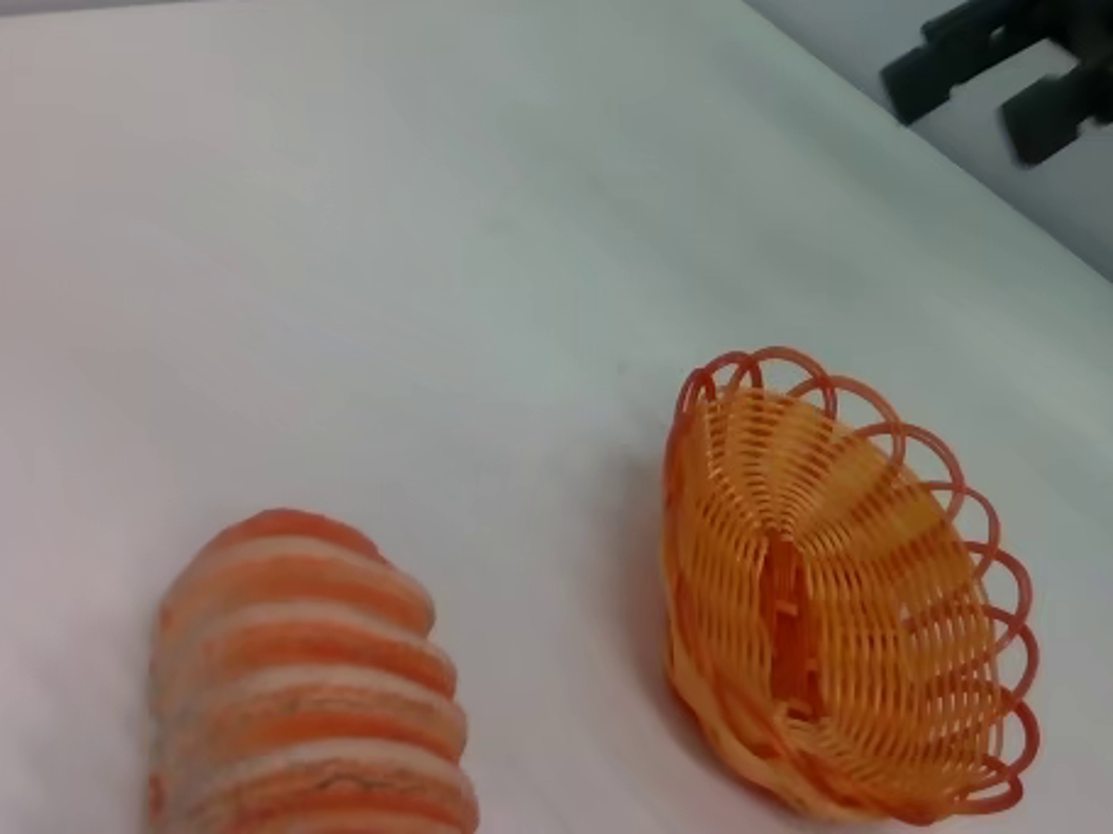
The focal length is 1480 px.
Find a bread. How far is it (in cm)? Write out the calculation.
Location: (298, 691)
Edge pixels: (150, 671), (455, 671)
Size in pixels = 455 - 150 = 305 px
Actual size ≈ 6.5 cm
Distance = focal length × actual size / size in pixels = 1480 × 6.5 / 305 = 31.5 cm
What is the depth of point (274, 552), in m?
0.329
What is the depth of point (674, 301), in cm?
61.9
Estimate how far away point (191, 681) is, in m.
0.309
